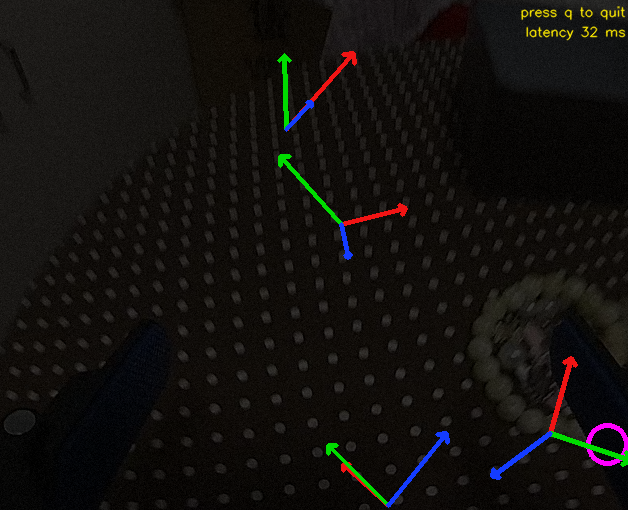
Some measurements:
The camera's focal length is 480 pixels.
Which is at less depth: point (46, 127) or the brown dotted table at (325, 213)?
Measured from the camera, the closer of point (46, 127) and the brown dotted table at (325, 213) is the brown dotted table at (325, 213).
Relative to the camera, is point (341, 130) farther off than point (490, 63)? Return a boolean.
True
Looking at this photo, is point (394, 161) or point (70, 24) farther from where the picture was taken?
Of the pair point (394, 161) and point (70, 24), the one farther out is point (70, 24).
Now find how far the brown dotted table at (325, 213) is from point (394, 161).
Point (394, 161) and the brown dotted table at (325, 213) sit about 5.2 cm from each other.
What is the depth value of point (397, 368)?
In camera coordinates, point (397, 368) has a depth of 18.2 cm.
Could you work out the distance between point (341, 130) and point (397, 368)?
The vector from point (341, 130) to point (397, 368) has a length of 14.3 cm.
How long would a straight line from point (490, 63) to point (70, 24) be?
Taking depth into account, point (490, 63) and point (70, 24) are 76.3 cm apart.
